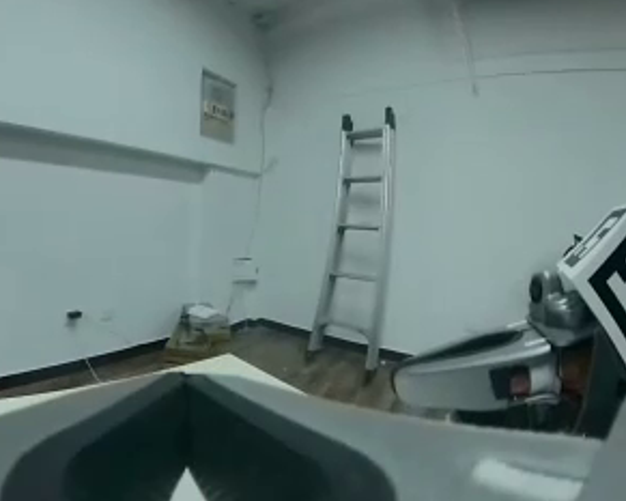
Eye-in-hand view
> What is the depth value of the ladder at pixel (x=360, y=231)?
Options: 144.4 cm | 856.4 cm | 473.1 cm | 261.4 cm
261.4 cm
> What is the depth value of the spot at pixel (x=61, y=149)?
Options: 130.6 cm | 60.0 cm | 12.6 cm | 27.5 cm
130.6 cm
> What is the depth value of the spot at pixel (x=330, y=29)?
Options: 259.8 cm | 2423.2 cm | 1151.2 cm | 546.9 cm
259.8 cm
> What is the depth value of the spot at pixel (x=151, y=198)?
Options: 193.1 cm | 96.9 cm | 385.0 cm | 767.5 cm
193.1 cm
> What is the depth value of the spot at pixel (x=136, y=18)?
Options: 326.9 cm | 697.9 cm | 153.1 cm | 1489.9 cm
153.1 cm
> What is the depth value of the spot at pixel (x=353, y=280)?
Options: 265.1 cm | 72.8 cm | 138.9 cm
265.1 cm
